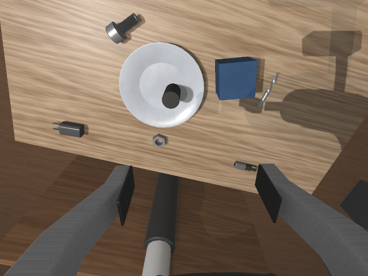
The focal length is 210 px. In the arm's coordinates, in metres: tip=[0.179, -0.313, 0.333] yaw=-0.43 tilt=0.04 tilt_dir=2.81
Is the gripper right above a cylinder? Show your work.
Cylinder: pixel (171, 96)
Spot straight below the gripper: (191, 85)
Offset right in the picture ≈ -0.034 m
Offset up in the picture ≈ -0.006 m
Picture right, in the arm's axes = (cos(yaw), sin(yaw)) = (cos(-0.43), sin(-0.43)) = (0.909, -0.417)
Picture up, in the arm's axes = (-sin(yaw), cos(yaw)) = (0.417, 0.909)
Move = offset right * picture right + offset up * picture up = -0.034 * (0.909, -0.417) + (-0.006) * (0.417, 0.909) = (-0.033, 0.009) m
Target = tip + move = (0.179, -0.313) + (-0.033, 0.009) = (0.146, -0.304) m
Distance to move = sqrt((-0.033)^2 + 0.009^2) = 0.034 m
Lined up (within 0.02 m)? 0.034 >= 0.02, so no
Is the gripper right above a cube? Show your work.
Cube: pixel (235, 77)
Spot straight below the gripper: (191, 85)
Offset right in the picture ≈ 0.072 m
Offset up in the picture ≈ 0.024 m
Picture right, in the arm's axes = (cos(yaw), sin(yaw)) = (cos(-0.43), sin(-0.43)) = (0.909, -0.417)
Picture up, in the arm's axes = (-sin(yaw), cos(yaw)) = (0.417, 0.909)
Move = offset right * picture right + offset up * picture up = 0.072 * (0.909, -0.417) + 0.024 * (0.417, 0.909) = (0.075, -0.008) m
Target = tip + move = (0.179, -0.313) + (0.075, -0.008) = (0.254, -0.321) m
Distance to move = sqrt(0.075^2 + (-0.008)^2) = 0.075 m
Lined up (within 0.02 m)? 0.075 >= 0.02, so no
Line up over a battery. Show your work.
Battery: pixel (245, 166)
Spot straight below the gripper: (191, 85)
Offset right in the picture ≈ 0.123 m
Offset up in the picture ≈ -0.180 m
Picture right, in the arm's axes = (cos(yaw), sin(yaw)) = (cos(-0.43), sin(-0.43)) = (0.909, -0.417)
Picture up, in the arm's axes = (-sin(yaw), cos(yaw)) = (0.417, 0.909)
Move = offset right * picture right + offset up * picture up = 0.123 * (0.909, -0.417) + (-0.180) * (0.417, 0.909) = (0.037, -0.215) m
Target = tip + move = (0.179, -0.313) + (0.037, -0.215) = (0.216, -0.528) m
Distance to move = sqrt(0.037^2 + (-0.215)^2) = 0.218 m
Already lined up (within 0.02 m)? 0.218 >= 0.02, so no
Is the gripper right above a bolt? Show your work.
Bolt: pixel (121, 28)
Spot straight below the gripper: (191, 85)
Offset right in the picture ≈ -0.115 m
Offset up in the picture ≈ 0.096 m
Picture right, in the arm's axes = (cos(yaw), sin(yaw)) = (cos(-0.43), sin(-0.43)) = (0.909, -0.417)
Picture up, in the arm's axes = (-sin(yaw), cos(yaw)) = (0.417, 0.909)
Move = offset right * picture right + offset up * picture up = -0.115 * (0.909, -0.417) + 0.096 * (0.417, 0.909) = (-0.065, 0.135) m
Target = tip + move = (0.179, -0.313) + (-0.065, 0.135) = (0.114, -0.178) m
Distance to move = sqrt((-0.065)^2 + 0.135^2) = 0.150 m
Lined up (within 0.02 m)? 0.150 >= 0.02, so no
